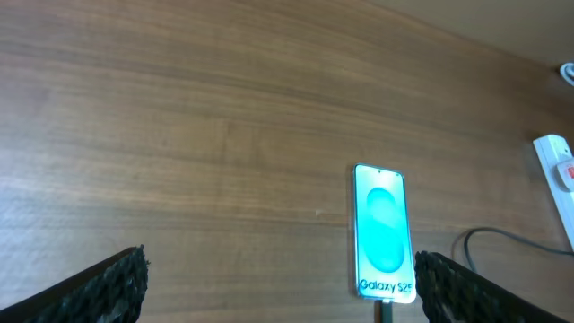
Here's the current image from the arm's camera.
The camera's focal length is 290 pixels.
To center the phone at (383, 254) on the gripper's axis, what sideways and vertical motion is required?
It's 10.5 cm to the right and 15.7 cm down in the gripper's frame.
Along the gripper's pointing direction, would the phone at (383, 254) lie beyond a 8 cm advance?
yep
